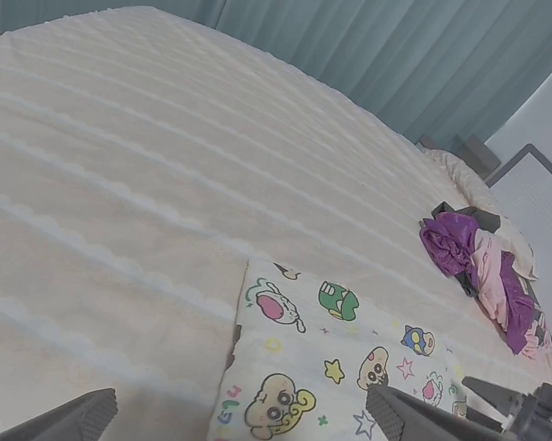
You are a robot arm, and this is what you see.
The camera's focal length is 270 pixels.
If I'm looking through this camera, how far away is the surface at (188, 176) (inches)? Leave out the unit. 12.5
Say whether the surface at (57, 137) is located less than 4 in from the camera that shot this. no
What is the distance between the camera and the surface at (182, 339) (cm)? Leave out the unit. 18.6
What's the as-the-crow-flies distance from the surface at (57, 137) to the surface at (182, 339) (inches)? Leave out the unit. 11.1
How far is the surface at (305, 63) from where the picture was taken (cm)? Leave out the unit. 137.8
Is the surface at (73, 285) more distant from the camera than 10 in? no
